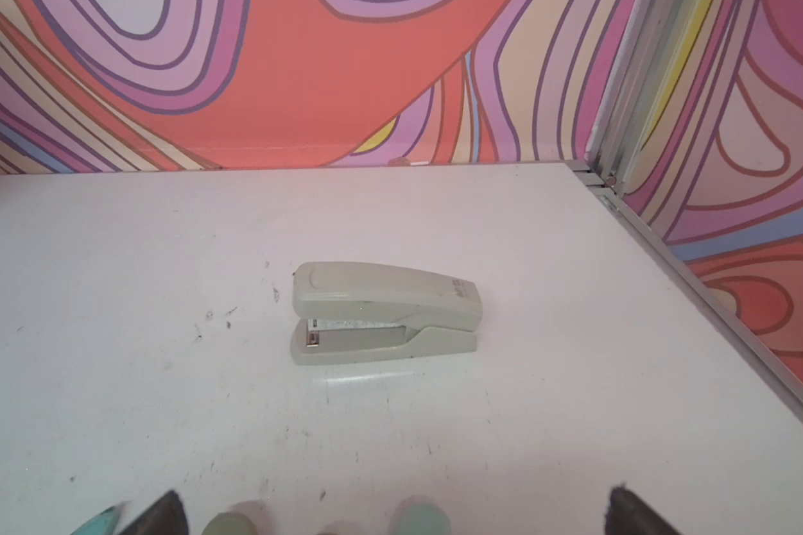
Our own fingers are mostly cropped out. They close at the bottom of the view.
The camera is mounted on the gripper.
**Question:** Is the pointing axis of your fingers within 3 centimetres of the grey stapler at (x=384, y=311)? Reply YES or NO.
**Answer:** NO

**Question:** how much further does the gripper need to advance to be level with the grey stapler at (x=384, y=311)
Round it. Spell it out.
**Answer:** Fourteen centimetres

